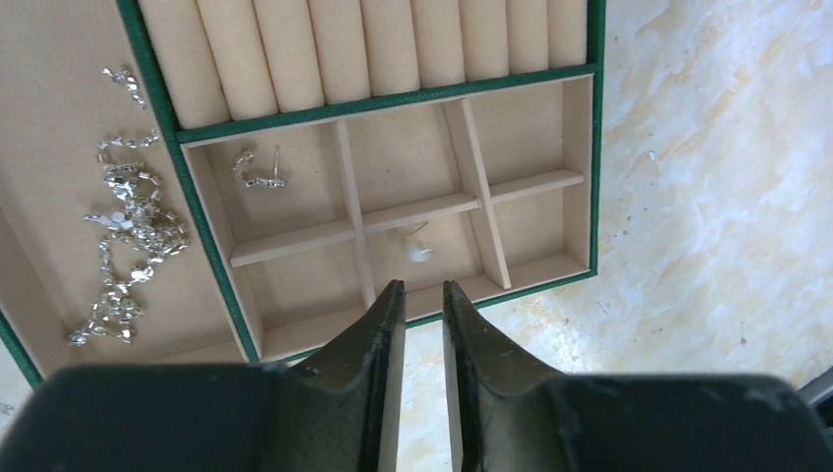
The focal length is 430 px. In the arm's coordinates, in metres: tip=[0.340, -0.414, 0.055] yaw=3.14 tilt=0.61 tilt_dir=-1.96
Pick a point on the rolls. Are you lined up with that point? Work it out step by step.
Rolls: pixel (364, 48)
Going straight down, the gripper lands at: (404, 260)
Error right in the picture ≈ -0.015 m
Error up in the picture ≈ 0.080 m
Picture right, in the arm's axes = (cos(yaw), sin(yaw)) = (cos(3.14), sin(3.14)) = (-1.000, 0.002)
Picture up, in the arm's axes = (-sin(yaw), cos(yaw)) = (-0.002, -1.000)
Move = error right × picture right + error up × picture up = -0.015 × (-1.000, 0.002) + 0.080 × (-0.002, -1.000) = (0.015, -0.080) m
Goal = tip + move = (0.340, -0.414) + (0.015, -0.080) = (0.355, -0.494) m
Length of the move = √(0.015² + (-0.080)²) = 0.081 m
Lined up (within 0.02 m)? 0.081 ≥ 0.02, so no
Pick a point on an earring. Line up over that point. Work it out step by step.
Earring: pixel (275, 184)
Going straight down, the gripper lands at: (404, 260)
Error right in the picture ≈ -0.047 m
Error up in the picture ≈ 0.035 m
Picture right, in the arm's axes = (cos(yaw), sin(yaw)) = (cos(3.14), sin(3.14)) = (-1.000, 0.002)
Picture up, in the arm's axes = (-sin(yaw), cos(yaw)) = (-0.002, -1.000)
Move = error right × picture right + error up × picture up = -0.047 × (-1.000, 0.002) + 0.035 × (-0.002, -1.000) = (0.047, -0.035) m
Goal = tip + move = (0.340, -0.414) + (0.047, -0.035) = (0.387, -0.449) m
Length of the move = √(0.047² + (-0.035)²) = 0.059 m
Lined up already (within 0.02 m)? 0.059 ≥ 0.02, so no
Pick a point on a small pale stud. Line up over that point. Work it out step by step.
Small pale stud: pixel (418, 247)
Going straight down, the gripper lands at: (404, 260)
Error right in the picture ≈ 0.007 m
Error up in the picture ≈ 0.006 m
Picture right, in the arm's axes = (cos(yaw), sin(yaw)) = (cos(3.14), sin(3.14)) = (-1.000, 0.002)
Picture up, in the arm's axes = (-sin(yaw), cos(yaw)) = (-0.002, -1.000)
Move = error right × picture right + error up × picture up = 0.007 × (-1.000, 0.002) + 0.006 × (-0.002, -1.000) = (-0.007, -0.006) m
Goal = tip + move = (0.340, -0.414) + (-0.007, -0.006) = (0.333, -0.420) m
Length of the move = √((-0.007)² + (-0.006)²) = 0.009 m
Lined up already (within 0.02 m)? 0.009 < 0.02, so yes
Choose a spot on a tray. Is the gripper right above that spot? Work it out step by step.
Tray: pixel (593, 178)
Going straight down, the gripper lands at: (404, 260)
Error right in the picture ≈ 0.076 m
Error up in the picture ≈ 0.034 m
Picture right, in the arm's axes = (cos(yaw), sin(yaw)) = (cos(3.14), sin(3.14)) = (-1.000, 0.002)
Picture up, in the arm's axes = (-sin(yaw), cos(yaw)) = (-0.002, -1.000)
Move = error right × picture right + error up × picture up = 0.076 × (-1.000, 0.002) + 0.034 × (-0.002, -1.000) = (-0.076, -0.034) m
Goal = tip + move = (0.340, -0.414) + (-0.076, -0.034) = (0.264, -0.448) m
Length of the move = √((-0.076)² + (-0.034)²) = 0.083 m
Lined up (within 0.02 m)? 0.083 ≥ 0.02, so no
